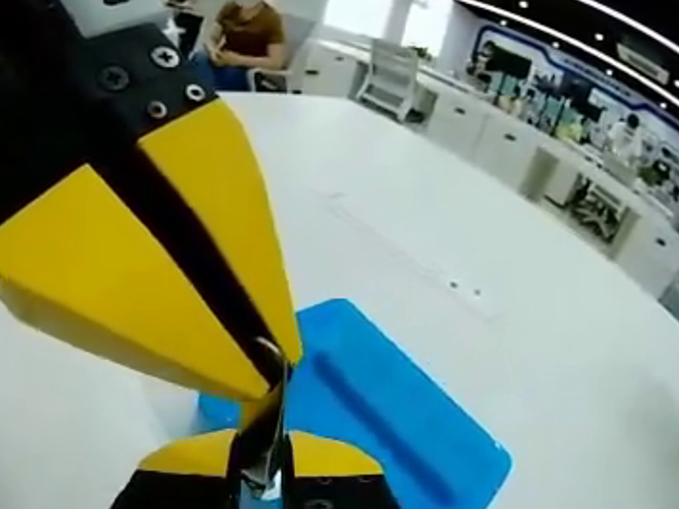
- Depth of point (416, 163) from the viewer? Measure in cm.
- Point (416, 163) sits about 83.6cm away.
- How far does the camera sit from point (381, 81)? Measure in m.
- 2.911m from the camera.
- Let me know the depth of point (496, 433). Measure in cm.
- 30.9cm.
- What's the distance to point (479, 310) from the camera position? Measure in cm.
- It's roughly 45.4cm from the lens.
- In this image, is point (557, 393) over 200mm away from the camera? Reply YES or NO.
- YES.
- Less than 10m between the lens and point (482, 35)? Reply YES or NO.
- YES.
